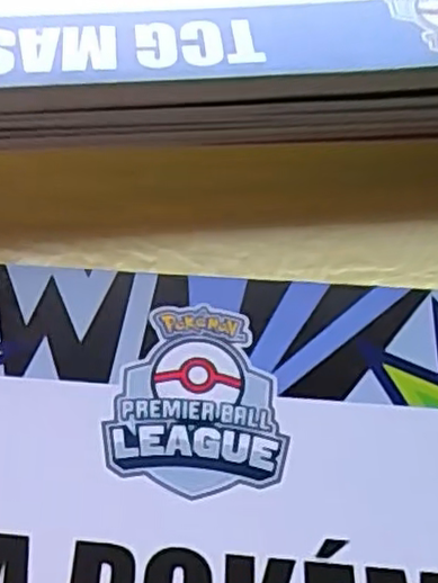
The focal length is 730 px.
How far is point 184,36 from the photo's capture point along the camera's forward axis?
523 millimetres

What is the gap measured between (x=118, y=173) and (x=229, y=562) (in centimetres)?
28.1

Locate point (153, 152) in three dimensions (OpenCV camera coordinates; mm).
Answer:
(-50, -107, 549)

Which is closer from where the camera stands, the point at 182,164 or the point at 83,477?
the point at 83,477

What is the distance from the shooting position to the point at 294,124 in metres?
0.56

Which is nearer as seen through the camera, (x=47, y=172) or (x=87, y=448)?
(x=87, y=448)

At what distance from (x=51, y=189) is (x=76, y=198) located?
2.0cm

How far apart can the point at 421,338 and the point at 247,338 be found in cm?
11.0

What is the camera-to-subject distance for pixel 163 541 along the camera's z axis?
41.1 cm

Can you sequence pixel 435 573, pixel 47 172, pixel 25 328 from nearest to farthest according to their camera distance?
pixel 435 573
pixel 25 328
pixel 47 172

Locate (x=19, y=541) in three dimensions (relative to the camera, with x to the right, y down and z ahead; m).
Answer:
(-0.109, 0.134, 0.404)

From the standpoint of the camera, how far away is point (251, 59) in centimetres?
51.3

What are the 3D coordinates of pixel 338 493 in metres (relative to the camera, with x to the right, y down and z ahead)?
(0.065, 0.110, 0.430)

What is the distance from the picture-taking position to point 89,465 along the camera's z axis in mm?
428

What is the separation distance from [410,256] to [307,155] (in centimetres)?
11.7

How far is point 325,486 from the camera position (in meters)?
0.43

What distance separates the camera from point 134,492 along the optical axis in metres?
0.42

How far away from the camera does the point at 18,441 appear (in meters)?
0.43

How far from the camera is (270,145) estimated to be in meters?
0.57

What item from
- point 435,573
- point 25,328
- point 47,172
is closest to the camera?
point 435,573

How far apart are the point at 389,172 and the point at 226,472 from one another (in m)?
0.28

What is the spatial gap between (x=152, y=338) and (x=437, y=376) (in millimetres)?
176

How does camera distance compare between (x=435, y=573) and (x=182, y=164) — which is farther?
(x=182, y=164)
